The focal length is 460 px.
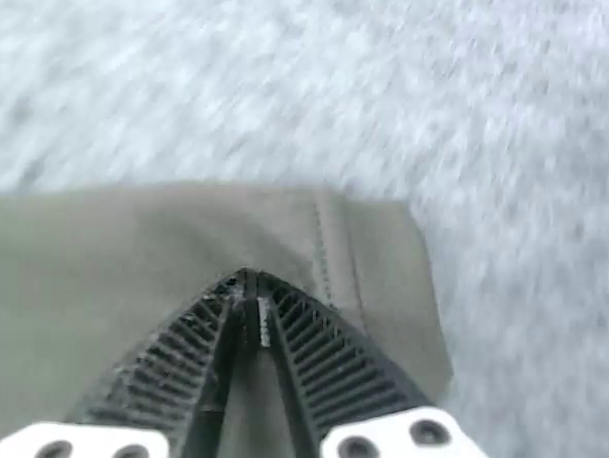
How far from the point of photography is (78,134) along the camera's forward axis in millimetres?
131

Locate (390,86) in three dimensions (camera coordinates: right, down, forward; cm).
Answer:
(2.5, -4.1, 13.6)

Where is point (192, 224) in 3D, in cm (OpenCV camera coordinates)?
(-3.2, -0.1, 13.0)

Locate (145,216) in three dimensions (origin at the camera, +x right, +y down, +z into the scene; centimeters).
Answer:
(-4.5, -0.4, 12.9)

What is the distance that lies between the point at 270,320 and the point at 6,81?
101 mm

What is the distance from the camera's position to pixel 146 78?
5.22 inches

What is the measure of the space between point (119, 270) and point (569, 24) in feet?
0.49

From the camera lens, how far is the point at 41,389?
0.12 meters

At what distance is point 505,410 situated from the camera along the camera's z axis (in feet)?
0.44

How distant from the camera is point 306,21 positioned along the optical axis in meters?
0.14

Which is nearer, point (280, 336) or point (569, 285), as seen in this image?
point (280, 336)

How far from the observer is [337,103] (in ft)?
0.44

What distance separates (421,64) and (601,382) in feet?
0.34

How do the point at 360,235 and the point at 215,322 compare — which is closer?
the point at 215,322

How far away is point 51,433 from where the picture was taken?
7.5 centimetres

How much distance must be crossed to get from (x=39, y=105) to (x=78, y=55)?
0.71 inches

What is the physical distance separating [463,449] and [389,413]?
0.54 inches

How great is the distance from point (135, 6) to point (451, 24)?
93 mm

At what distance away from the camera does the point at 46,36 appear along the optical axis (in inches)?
5.19

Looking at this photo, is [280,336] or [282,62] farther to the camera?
[282,62]

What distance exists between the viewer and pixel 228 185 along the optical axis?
0.426 feet
